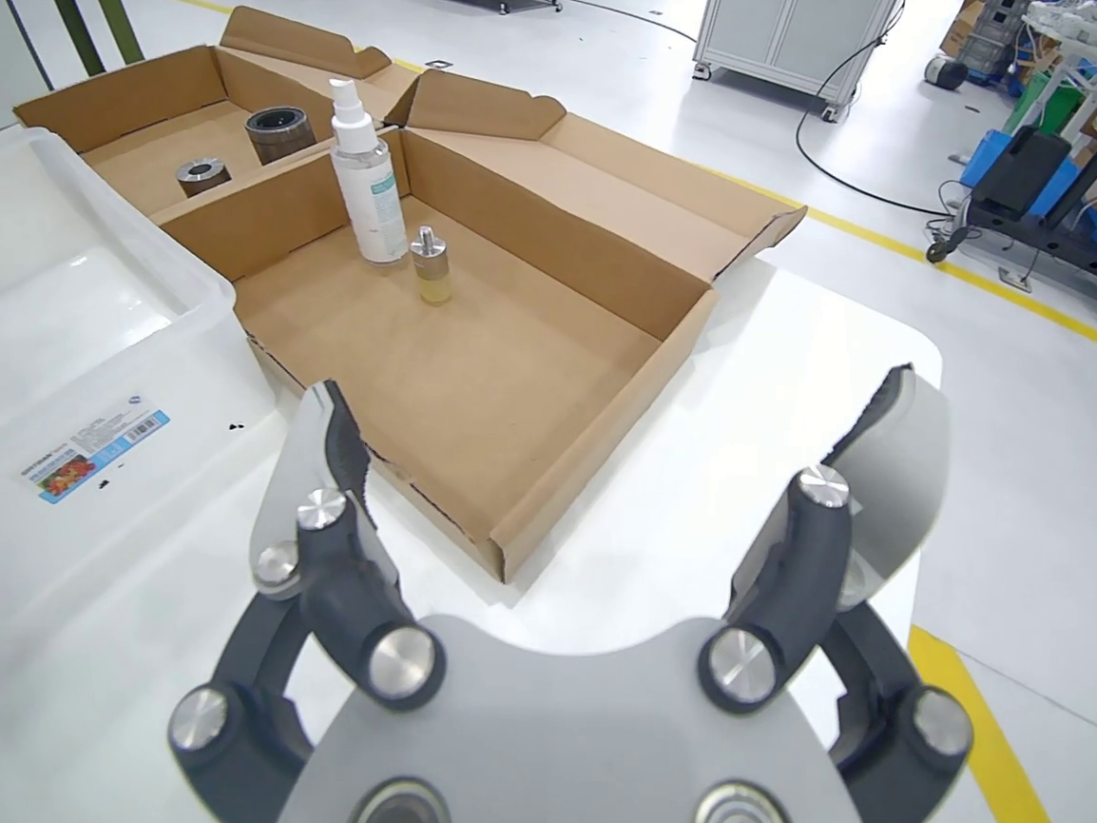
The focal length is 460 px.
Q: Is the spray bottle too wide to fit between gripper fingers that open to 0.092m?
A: no
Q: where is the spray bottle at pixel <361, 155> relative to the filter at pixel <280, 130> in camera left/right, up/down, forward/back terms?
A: right 0.104m, down 0.051m and back 0.061m
